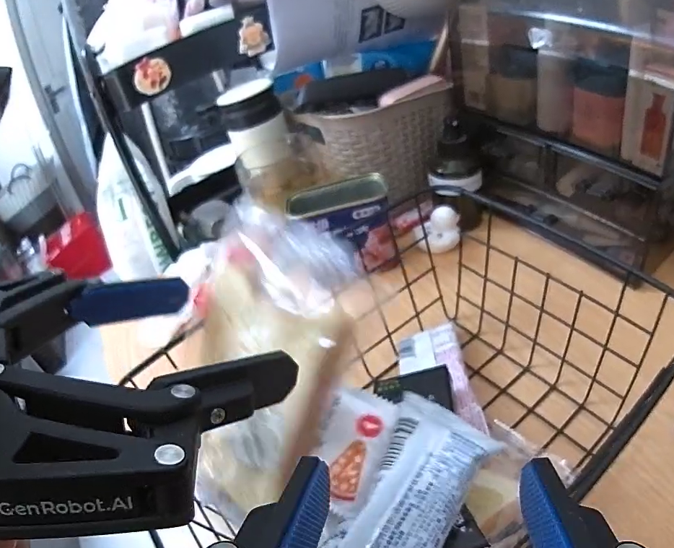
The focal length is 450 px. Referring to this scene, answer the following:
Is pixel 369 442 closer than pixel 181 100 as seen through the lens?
Yes

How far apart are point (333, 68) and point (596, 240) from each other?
1.147ft

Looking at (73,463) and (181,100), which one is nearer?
(73,463)

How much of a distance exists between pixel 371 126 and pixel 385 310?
183 millimetres

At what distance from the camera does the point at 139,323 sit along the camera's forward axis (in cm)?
49.1

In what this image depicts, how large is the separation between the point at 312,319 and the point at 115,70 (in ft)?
1.477

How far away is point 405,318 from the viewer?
15.20 inches

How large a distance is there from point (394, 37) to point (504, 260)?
0.304 metres

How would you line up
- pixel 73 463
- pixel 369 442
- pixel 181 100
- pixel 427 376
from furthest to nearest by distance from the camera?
1. pixel 181 100
2. pixel 427 376
3. pixel 369 442
4. pixel 73 463

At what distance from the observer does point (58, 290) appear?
0.516 feet

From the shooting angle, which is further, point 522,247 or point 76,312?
point 522,247

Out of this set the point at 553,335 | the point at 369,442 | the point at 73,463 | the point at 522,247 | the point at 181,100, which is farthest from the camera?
the point at 181,100

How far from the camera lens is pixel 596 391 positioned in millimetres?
279

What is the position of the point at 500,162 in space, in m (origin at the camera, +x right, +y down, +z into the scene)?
(0.163, -0.120, 0.430)

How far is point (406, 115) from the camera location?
0.436m

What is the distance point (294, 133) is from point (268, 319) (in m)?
0.345

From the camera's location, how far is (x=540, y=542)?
0.265ft

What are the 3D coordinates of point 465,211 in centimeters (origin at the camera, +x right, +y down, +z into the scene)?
(13.2, -6.8, 45.1)

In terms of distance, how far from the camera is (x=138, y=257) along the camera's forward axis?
0.579 metres

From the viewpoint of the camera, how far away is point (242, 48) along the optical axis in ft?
1.613

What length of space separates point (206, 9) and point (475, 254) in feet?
1.447

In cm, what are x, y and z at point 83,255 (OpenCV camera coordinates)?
(-127.9, -14.3, 198.1)

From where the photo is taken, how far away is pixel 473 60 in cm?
39.7
